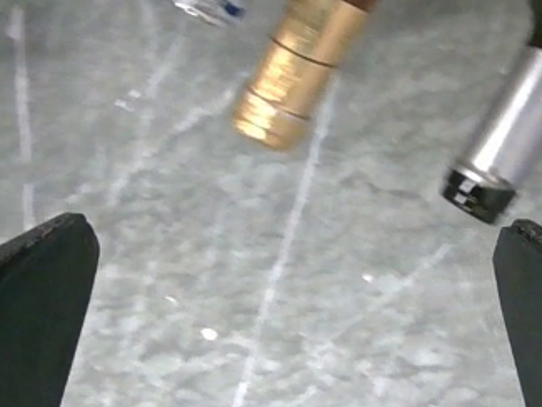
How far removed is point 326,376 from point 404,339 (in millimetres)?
48

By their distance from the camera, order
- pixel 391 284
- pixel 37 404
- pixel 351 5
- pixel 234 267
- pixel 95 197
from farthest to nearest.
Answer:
pixel 95 197 > pixel 234 267 > pixel 391 284 > pixel 351 5 > pixel 37 404

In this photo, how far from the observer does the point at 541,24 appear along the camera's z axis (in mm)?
273

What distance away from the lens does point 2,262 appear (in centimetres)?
11.9

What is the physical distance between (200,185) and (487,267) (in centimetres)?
16.6

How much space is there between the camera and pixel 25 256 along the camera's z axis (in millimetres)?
122

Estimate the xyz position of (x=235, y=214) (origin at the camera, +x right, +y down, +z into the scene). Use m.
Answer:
(-0.019, 0.006, 0.413)

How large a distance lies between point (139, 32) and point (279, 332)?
19.4 centimetres

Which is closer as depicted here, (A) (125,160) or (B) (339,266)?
(B) (339,266)

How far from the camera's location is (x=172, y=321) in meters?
0.427

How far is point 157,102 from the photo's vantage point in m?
0.429

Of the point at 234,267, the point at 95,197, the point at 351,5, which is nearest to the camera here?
the point at 351,5

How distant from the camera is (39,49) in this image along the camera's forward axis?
1.498 feet

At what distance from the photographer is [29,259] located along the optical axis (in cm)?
12.3

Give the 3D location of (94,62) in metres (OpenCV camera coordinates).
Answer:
(-0.107, -0.086, 0.443)

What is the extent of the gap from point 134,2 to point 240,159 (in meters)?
0.118

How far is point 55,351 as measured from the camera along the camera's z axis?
0.135 meters

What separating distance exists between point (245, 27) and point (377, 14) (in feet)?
0.251

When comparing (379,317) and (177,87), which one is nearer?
(379,317)

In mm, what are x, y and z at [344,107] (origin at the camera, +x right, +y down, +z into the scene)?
(40, -52, 390)

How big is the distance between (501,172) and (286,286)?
0.160 meters

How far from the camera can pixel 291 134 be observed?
10.56 inches

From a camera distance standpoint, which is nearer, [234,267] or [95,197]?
[234,267]
